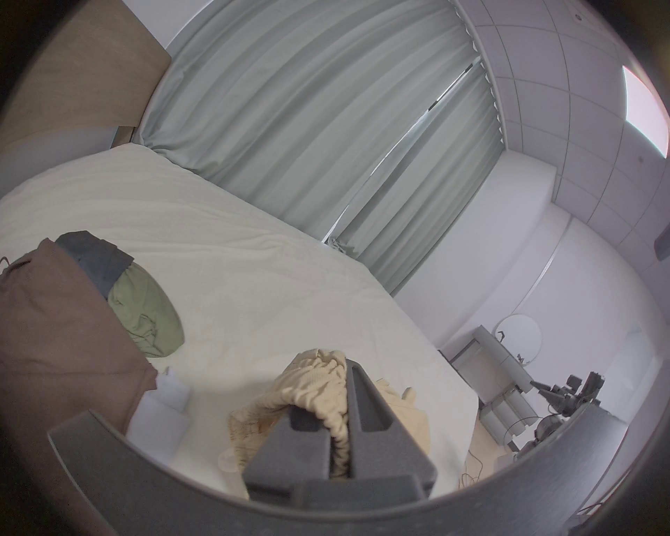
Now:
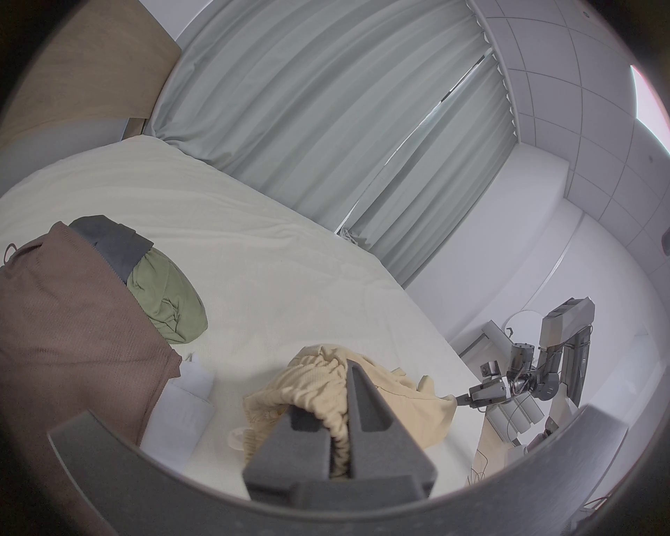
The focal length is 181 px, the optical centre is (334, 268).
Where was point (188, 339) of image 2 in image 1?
[165, 353]
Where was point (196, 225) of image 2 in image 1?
[178, 238]
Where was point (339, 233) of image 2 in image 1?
[327, 242]
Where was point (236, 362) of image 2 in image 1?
[212, 376]
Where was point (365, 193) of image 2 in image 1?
[352, 202]
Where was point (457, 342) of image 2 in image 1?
[447, 348]
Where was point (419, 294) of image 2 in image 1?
[408, 302]
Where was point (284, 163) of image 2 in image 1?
[271, 173]
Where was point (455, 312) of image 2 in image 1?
[445, 318]
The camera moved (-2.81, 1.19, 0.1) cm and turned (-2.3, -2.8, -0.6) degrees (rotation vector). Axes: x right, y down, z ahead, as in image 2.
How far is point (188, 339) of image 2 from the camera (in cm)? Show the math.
In image 1: (165, 353)
Lens distortion: too large to triangulate
Estimated depth ≈ 18.6 cm
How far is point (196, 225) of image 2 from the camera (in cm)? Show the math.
In image 1: (178, 238)
Lens distortion: too large to triangulate
Estimated depth ≈ 36.7 cm
